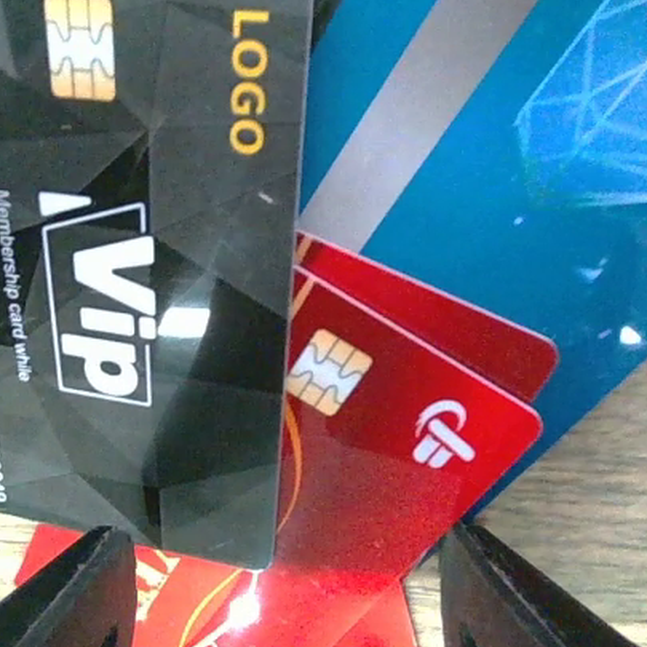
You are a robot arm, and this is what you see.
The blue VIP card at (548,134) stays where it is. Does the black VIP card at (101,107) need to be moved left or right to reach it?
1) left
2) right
2
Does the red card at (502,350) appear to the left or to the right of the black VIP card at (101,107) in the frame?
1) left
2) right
2
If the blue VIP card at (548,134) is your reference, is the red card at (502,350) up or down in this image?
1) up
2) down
2
